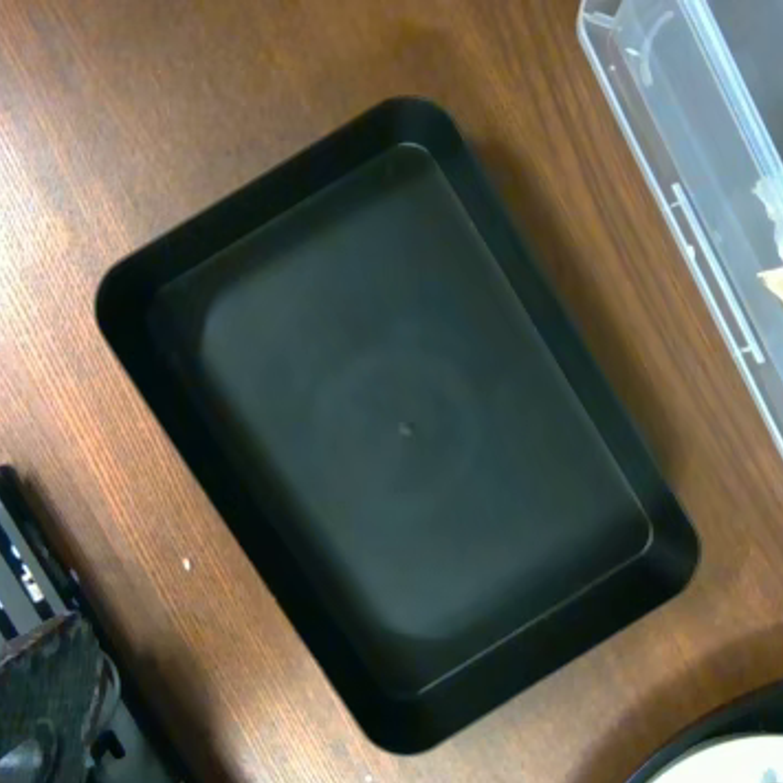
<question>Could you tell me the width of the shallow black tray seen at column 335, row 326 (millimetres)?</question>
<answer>197 mm or so.</answer>
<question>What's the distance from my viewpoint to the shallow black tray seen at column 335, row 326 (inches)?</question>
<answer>Its depth is about 14.3 in.</answer>
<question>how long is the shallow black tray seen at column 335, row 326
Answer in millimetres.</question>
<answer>I make the shallow black tray seen at column 335, row 326 about 284 mm.</answer>
